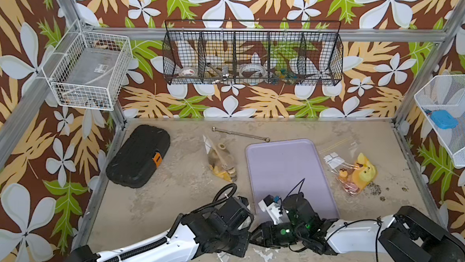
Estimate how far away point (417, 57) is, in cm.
103.8
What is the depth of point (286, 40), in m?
0.950
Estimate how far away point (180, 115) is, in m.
1.265
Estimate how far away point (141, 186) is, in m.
1.020
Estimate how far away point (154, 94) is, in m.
1.177
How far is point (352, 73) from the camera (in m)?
1.093
